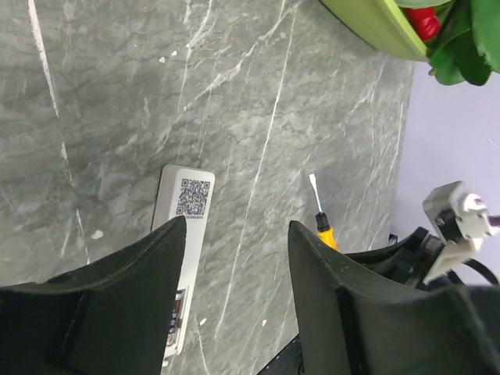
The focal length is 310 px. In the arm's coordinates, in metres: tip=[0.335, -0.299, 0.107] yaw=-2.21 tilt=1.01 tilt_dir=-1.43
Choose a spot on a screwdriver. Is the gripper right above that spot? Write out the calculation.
Screwdriver: pixel (325, 230)
Spot straight below the gripper: (139, 192)
Offset right in the picture ≈ 0.196 m
Offset up in the picture ≈ -0.075 m
Picture right, in the arm's axes = (cos(yaw), sin(yaw)) = (cos(-2.21), sin(-2.21)) = (-0.597, -0.803)
Picture up, in the arm's axes = (-sin(yaw), cos(yaw)) = (0.803, -0.597)
Move = offset right × picture right + offset up × picture up = 0.196 × (-0.597, -0.803) + (-0.075) × (0.803, -0.597) = (-0.177, -0.113) m
Goal = tip + move = (0.335, -0.299) + (-0.177, -0.113) = (0.158, -0.412) m
Distance to move = √((-0.177)² + (-0.113)²) = 0.210 m
Lined up (within 0.02 m)? 0.210 ≥ 0.02, so no
